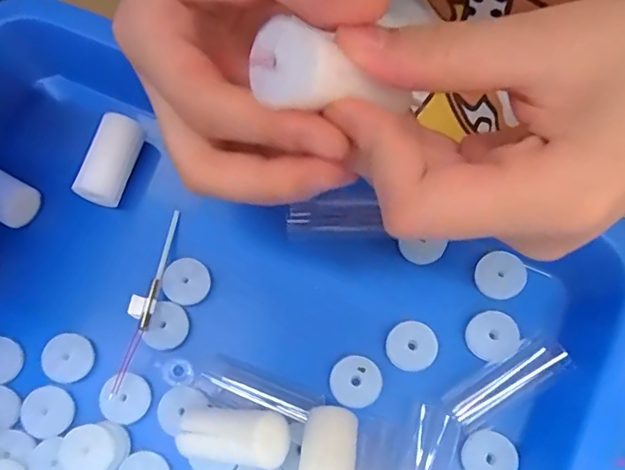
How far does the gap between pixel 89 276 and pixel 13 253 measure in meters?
0.036

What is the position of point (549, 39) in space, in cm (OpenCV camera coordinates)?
(6.3, -5.0, 14.4)

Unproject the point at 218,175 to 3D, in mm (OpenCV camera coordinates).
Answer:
(-30, -18, 166)

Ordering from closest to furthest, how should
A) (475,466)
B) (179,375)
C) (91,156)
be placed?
1. (475,466)
2. (179,375)
3. (91,156)

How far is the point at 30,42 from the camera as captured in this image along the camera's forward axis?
0.269 meters

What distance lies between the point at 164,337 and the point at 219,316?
25 millimetres

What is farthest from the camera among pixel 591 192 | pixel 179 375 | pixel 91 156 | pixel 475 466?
pixel 91 156

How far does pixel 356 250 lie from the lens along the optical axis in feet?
0.771

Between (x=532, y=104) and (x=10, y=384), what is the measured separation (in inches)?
9.10

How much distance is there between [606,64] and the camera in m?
0.136

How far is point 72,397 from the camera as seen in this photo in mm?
215

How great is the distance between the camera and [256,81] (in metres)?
0.142

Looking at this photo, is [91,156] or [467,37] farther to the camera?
[91,156]

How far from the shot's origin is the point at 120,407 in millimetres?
208

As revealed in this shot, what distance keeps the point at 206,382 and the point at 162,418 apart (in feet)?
0.075

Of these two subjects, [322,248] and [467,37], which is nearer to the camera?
[467,37]

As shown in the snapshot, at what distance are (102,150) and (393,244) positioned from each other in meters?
0.141

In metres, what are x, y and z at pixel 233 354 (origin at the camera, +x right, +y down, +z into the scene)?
(-0.035, 0.054, 0.222)

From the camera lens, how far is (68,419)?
212 millimetres

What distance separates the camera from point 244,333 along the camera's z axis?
0.225m

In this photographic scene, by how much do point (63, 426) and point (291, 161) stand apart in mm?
155

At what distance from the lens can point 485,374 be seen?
8.05 inches

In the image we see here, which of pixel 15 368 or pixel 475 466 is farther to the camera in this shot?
pixel 15 368
